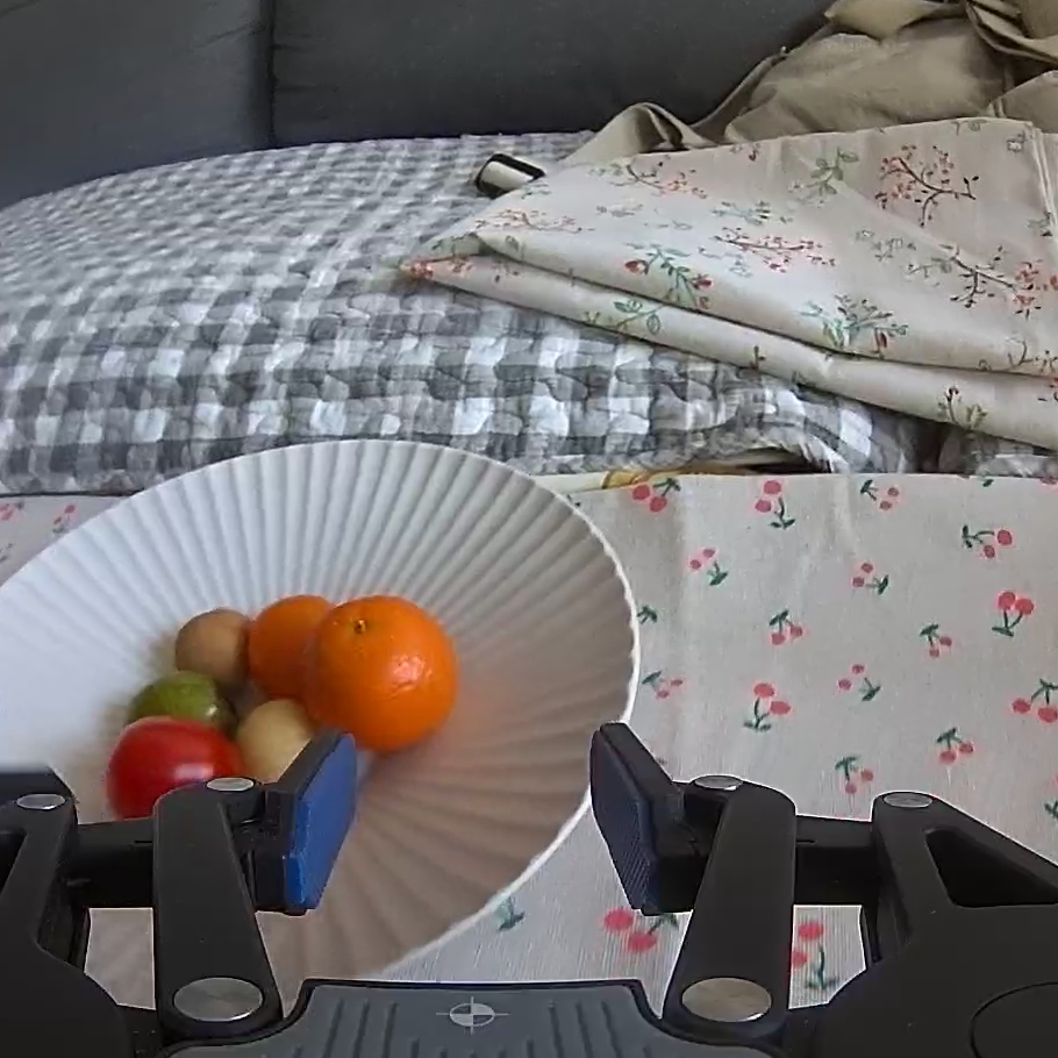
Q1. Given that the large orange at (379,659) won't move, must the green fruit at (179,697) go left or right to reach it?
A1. right

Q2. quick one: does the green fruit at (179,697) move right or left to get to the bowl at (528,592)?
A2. right

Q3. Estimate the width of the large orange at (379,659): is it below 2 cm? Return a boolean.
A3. false

